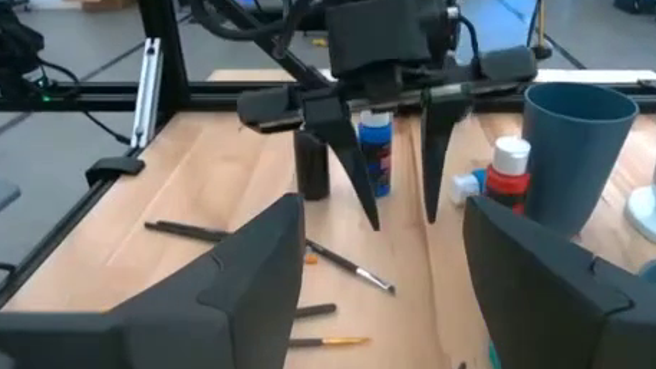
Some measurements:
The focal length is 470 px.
To reach the white cap at (x=513, y=148), the hand has to go right.
Only counting the approach direction, the small bottle at (x=505, y=175) is forward of the fingertip plane by 24 centimeters.
The straight-line distance between the gripper tips and the cup at (x=573, y=135) is 29 centimeters.
The side offset from the fingertips to the small bottle at (x=505, y=175) works out to 11 centimeters to the right.
